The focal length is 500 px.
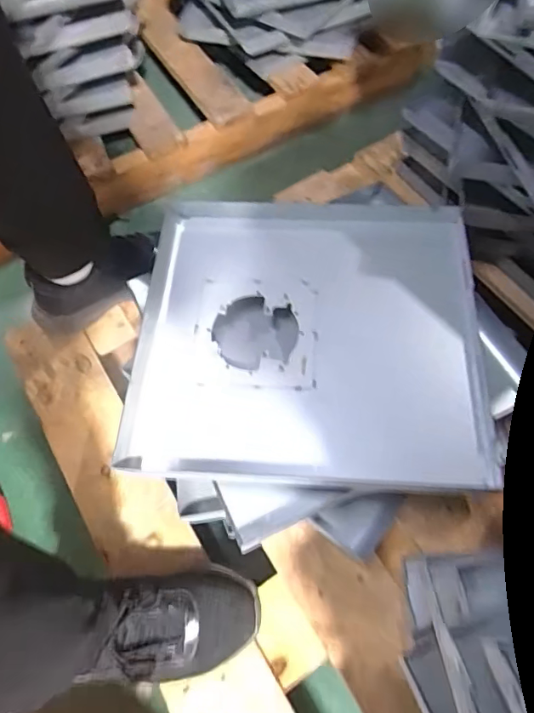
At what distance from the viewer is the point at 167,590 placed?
466 millimetres

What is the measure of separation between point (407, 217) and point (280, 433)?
12.15 inches

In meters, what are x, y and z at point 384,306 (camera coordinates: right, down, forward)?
(0.129, -0.054, 0.542)

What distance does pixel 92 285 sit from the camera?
24.93 inches

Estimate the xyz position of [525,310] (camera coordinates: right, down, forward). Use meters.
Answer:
(0.351, -0.063, 0.671)

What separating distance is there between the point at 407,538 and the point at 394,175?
1.850 ft

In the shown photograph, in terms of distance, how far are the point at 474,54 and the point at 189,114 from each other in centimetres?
80.7

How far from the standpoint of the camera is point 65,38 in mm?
750

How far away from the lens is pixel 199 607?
46.6 centimetres

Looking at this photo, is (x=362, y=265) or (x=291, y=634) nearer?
(x=291, y=634)

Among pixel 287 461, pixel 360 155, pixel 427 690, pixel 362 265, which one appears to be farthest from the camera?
pixel 360 155

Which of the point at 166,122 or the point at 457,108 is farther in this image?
the point at 166,122

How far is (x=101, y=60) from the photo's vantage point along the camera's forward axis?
0.817 meters

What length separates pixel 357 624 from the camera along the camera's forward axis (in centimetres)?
49.9

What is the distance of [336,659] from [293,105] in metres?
0.943

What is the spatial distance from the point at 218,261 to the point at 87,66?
0.488 meters

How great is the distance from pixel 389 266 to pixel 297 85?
1.965 ft

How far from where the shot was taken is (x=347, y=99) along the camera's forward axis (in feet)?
3.380

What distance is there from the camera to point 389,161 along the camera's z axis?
812 millimetres

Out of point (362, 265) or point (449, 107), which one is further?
point (449, 107)

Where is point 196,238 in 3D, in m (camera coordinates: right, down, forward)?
(-0.086, -0.145, 0.609)

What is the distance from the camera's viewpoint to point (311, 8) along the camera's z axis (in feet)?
3.020

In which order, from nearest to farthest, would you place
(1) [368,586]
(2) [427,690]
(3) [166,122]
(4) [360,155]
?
(2) [427,690]
(1) [368,586]
(4) [360,155]
(3) [166,122]
